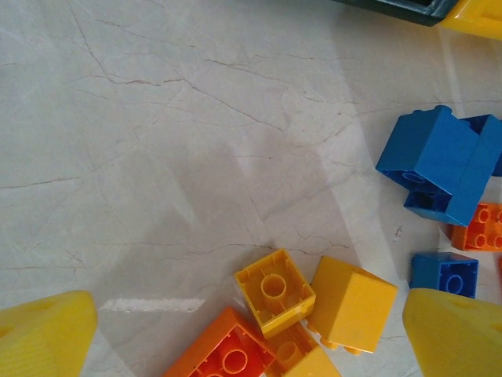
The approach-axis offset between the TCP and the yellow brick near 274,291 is 5.8cm.
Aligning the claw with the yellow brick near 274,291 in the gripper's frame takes 1.4cm right and 5.1cm down.
